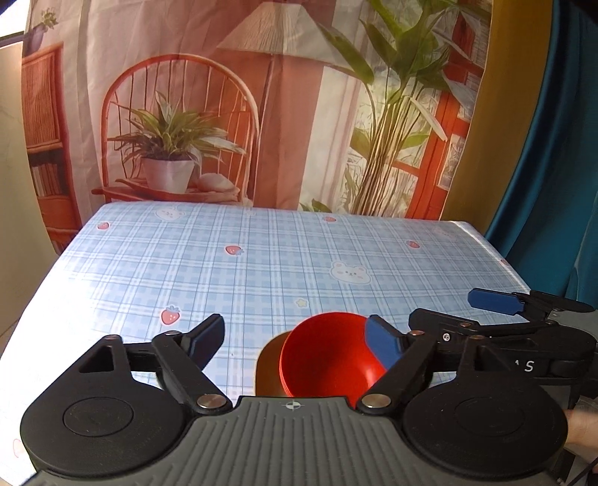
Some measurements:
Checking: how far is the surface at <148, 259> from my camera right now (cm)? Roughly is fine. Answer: around 41 cm
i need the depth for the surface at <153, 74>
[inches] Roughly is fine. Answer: around 19 in
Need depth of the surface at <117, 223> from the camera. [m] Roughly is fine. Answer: around 0.47 m
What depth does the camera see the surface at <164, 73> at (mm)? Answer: around 478 mm
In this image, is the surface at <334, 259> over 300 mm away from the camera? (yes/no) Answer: yes
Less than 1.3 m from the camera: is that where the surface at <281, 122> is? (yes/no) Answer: yes
